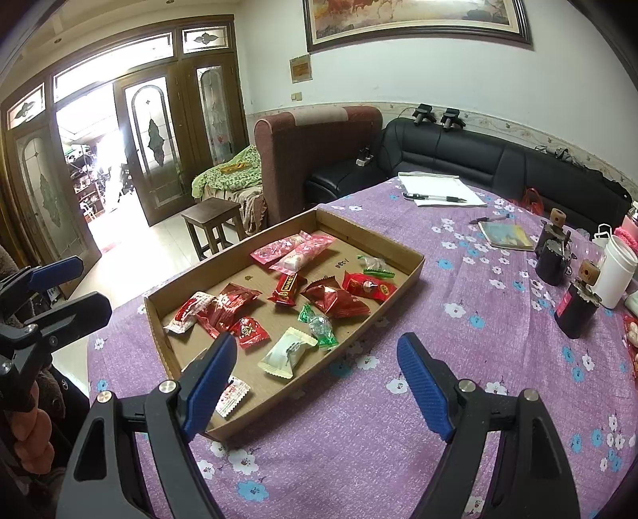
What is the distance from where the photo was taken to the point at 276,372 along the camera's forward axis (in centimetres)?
20.3

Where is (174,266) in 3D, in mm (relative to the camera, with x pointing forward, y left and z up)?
(1744, 1163, 13)

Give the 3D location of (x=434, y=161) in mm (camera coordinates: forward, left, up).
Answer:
(1251, -701, 643)

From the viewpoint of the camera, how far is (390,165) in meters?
1.459

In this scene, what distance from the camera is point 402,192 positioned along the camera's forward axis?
1.760 ft

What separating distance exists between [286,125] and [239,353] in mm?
1258

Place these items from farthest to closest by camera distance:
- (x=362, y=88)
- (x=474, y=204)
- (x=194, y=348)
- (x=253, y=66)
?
(x=253, y=66), (x=362, y=88), (x=474, y=204), (x=194, y=348)

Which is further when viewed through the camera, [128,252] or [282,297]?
[128,252]

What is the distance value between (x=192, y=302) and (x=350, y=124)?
1565 mm

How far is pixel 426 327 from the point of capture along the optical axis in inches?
9.64

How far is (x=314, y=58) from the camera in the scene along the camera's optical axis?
167.2cm

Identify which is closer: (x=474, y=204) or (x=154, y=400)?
(x=154, y=400)

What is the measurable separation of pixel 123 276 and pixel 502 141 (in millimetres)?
3054

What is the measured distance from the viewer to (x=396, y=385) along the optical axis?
198 millimetres

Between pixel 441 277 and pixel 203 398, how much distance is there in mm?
311

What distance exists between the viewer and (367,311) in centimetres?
25.9

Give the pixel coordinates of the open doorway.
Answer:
(92,168)

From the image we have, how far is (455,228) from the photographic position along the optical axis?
402 millimetres
